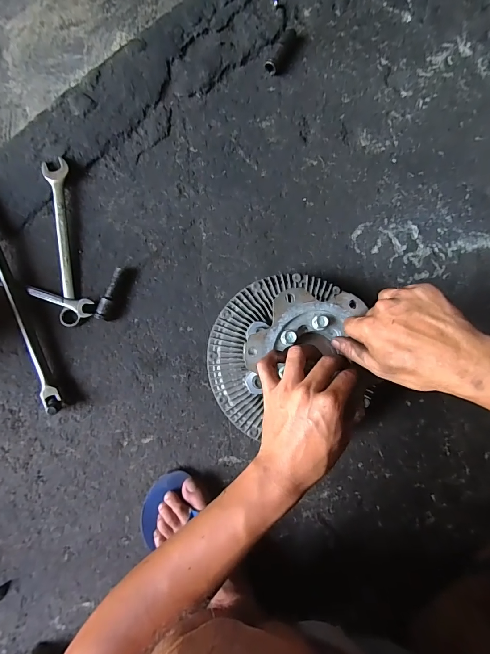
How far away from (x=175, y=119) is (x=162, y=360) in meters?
0.38

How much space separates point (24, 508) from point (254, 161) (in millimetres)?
615

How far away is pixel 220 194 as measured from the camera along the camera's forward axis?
1.775ft

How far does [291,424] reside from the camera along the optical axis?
312 mm

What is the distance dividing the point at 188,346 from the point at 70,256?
22.0 cm

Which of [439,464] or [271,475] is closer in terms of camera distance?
[271,475]

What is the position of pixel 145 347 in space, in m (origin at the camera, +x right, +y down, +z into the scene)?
(-0.148, 0.030, 0.507)

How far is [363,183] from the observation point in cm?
56.7

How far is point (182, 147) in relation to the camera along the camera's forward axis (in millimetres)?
544

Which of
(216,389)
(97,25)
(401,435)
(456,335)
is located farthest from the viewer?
(97,25)

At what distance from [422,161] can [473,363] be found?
457 millimetres

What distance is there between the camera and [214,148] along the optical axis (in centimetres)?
54.8

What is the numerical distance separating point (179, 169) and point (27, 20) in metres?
0.48

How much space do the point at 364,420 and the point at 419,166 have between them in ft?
1.43

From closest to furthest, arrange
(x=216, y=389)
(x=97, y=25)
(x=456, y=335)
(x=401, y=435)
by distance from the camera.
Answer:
(x=456, y=335) < (x=216, y=389) < (x=401, y=435) < (x=97, y=25)

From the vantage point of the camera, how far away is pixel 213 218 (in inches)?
21.09

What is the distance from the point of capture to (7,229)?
1.631 feet

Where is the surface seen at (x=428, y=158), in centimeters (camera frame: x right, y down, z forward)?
(31.4, -28.7, 58.1)

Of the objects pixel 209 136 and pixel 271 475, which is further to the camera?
pixel 209 136

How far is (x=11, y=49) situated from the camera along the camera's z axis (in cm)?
65.7

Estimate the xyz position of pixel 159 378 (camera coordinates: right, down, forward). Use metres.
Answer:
(-0.127, 0.076, 0.506)

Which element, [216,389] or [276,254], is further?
[276,254]

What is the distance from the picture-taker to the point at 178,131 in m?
0.55
